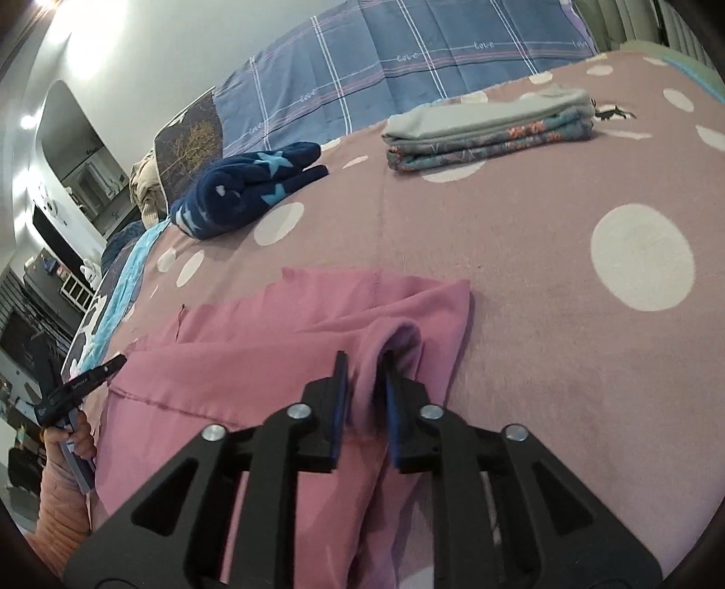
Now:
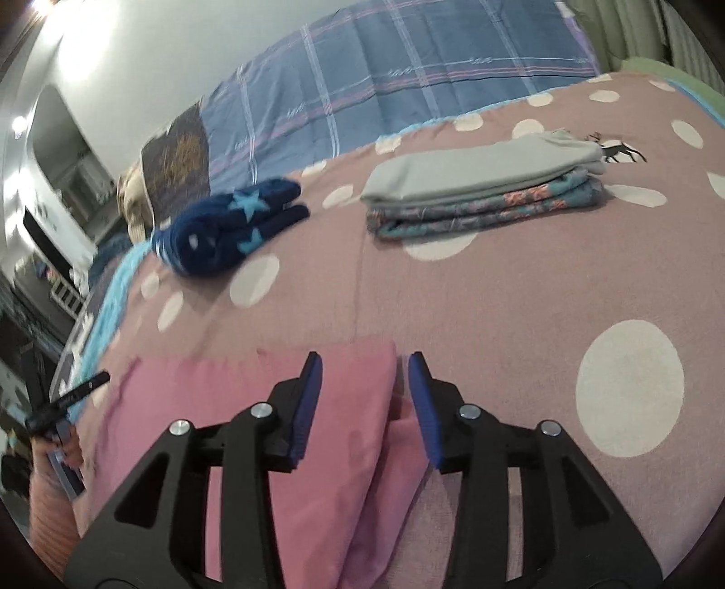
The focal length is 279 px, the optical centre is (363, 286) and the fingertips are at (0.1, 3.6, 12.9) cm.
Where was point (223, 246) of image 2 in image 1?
[248, 197]
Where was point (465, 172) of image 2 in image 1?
[471, 115]
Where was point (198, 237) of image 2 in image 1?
[224, 187]
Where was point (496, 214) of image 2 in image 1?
[501, 144]
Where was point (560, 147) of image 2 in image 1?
[554, 97]
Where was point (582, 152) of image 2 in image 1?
[572, 96]
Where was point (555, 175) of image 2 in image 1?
[550, 114]
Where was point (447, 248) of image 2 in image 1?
[460, 173]
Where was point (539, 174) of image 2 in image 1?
[536, 113]
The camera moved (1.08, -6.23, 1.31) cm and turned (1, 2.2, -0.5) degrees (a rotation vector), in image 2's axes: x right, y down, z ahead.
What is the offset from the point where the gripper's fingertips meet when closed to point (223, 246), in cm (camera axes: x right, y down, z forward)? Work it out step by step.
In image 1: (248, 197)
Lens distortion: too large to triangulate
Depth ≈ 31.2 cm
Right of the camera ≈ -17.3 cm
Down from the camera ≈ -5.0 cm
From the fingertips = (right, down, depth) - fingertips = (-17.3, -5.0, 31.2) - (0.1, 3.6, 12.9) = (-17.4, -8.6, 18.3) cm
Is that point where the fingertips would close? no
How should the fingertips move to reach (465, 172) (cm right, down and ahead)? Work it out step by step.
In image 1: (471, 115)
Lens distortion: too large to triangulate
Depth ≈ 21.1 cm
Right of the camera ≈ 8.7 cm
Down from the camera ≈ -9.7 cm
From the fingertips = (right, down, depth) - fingertips = (8.7, -9.7, 21.1) - (0.1, 3.6, 12.9) = (8.6, -13.3, 8.2) cm
Is that point where the fingertips would close? no
